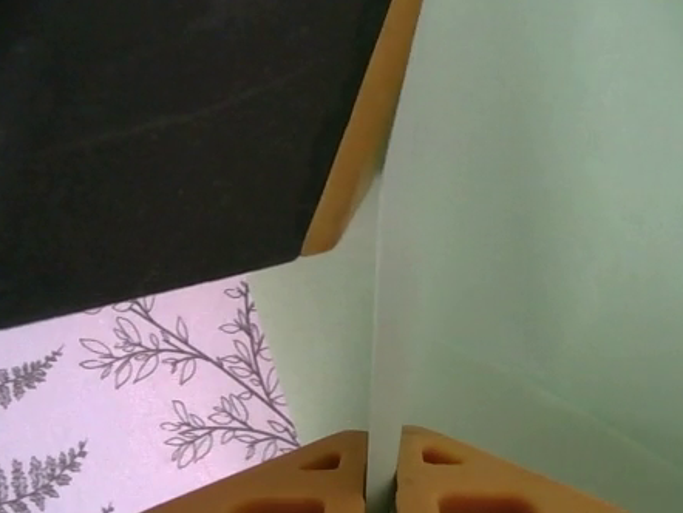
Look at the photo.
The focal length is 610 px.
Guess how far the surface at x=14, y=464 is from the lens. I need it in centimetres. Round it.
12 centimetres
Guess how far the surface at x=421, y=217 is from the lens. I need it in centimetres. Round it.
10 centimetres
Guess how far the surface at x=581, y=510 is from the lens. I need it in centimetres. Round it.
7 centimetres
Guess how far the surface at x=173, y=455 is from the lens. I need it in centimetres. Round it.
11 centimetres
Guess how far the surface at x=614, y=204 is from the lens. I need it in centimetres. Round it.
10 centimetres
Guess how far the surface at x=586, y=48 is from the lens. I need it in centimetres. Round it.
10 centimetres
